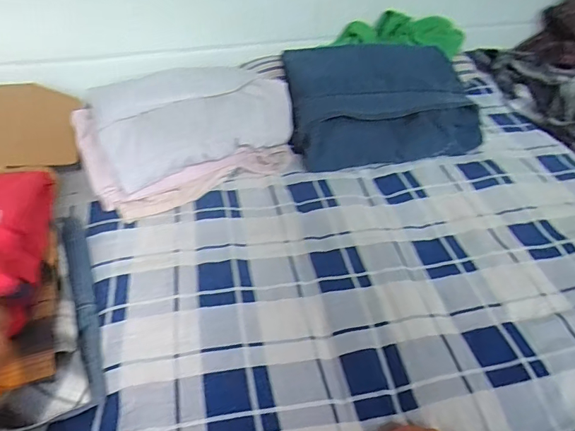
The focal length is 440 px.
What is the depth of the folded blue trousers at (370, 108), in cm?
78.3
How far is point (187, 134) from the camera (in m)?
0.657
